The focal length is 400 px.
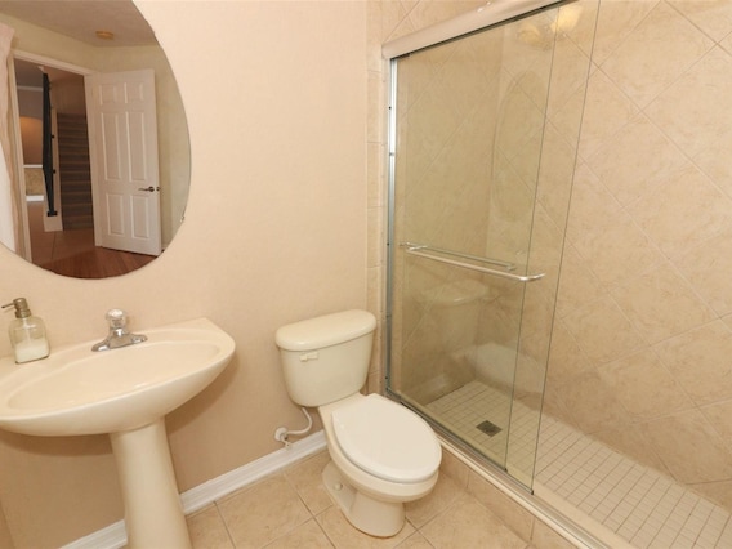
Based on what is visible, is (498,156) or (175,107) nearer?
(175,107)

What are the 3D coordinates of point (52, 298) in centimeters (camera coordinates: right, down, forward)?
(-93, 7, 120)

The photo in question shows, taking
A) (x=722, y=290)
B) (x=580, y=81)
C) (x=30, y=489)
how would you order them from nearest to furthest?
(x=30, y=489)
(x=722, y=290)
(x=580, y=81)

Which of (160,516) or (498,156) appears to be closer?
(160,516)

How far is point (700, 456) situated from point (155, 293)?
86.7 inches

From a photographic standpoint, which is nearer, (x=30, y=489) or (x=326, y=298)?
(x=30, y=489)

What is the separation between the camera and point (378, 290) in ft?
6.44

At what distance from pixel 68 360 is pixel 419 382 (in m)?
1.44

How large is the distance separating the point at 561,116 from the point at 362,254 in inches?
42.0

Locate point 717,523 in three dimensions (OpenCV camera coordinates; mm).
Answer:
(1342, 953, 1525)

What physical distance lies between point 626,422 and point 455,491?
0.87 m

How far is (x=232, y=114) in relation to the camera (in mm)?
1399

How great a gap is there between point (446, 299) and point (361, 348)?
51 cm

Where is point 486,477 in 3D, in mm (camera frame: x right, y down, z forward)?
(478, 804, 1594)

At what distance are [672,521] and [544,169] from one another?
1.49 m

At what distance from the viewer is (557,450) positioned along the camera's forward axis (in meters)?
1.89

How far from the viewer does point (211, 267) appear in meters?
1.46

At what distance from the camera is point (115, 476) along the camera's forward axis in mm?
1403

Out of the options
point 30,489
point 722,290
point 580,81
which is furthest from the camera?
point 580,81

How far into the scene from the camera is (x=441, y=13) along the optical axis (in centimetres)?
178

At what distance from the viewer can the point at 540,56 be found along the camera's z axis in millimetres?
1312

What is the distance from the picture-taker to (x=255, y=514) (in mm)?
1574

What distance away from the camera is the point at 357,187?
5.81 ft
